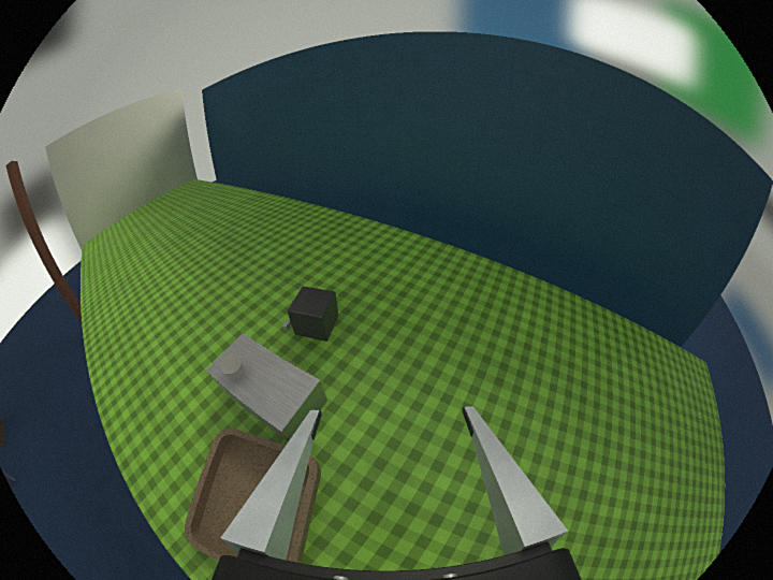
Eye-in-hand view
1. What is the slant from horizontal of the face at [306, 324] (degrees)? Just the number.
90
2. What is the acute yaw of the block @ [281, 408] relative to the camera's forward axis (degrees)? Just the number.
65
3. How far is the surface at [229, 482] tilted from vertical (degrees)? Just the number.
90
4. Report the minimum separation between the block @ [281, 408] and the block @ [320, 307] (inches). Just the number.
2.1
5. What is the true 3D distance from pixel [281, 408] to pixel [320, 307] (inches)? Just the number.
4.9
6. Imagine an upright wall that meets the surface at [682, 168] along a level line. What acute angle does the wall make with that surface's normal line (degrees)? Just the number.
90
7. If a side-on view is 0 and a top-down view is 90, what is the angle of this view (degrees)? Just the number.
41
